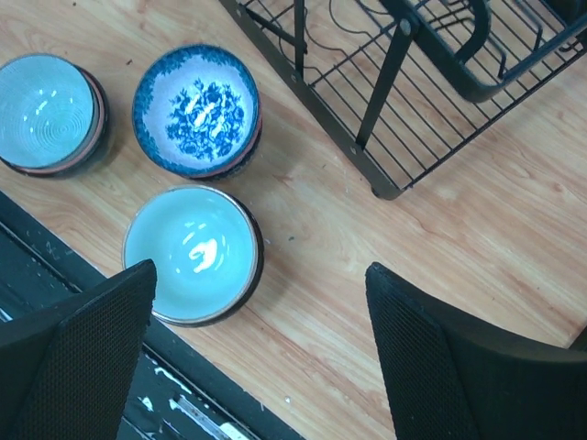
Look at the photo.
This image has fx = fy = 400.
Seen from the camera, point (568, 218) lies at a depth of 42.9 centimeters.
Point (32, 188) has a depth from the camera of 43.8 centimeters.
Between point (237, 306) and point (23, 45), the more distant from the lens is point (23, 45).
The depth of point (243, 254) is 34.9 centimeters.
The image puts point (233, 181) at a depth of 43.8 centimeters.
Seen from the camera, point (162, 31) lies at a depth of 46.7 centimeters.
